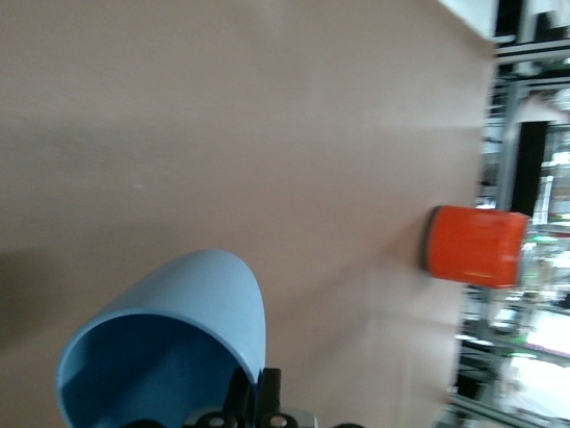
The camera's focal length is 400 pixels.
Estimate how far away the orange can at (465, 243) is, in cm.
80.0
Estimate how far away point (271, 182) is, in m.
0.468
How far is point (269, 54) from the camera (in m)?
0.431
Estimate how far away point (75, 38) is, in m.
0.277
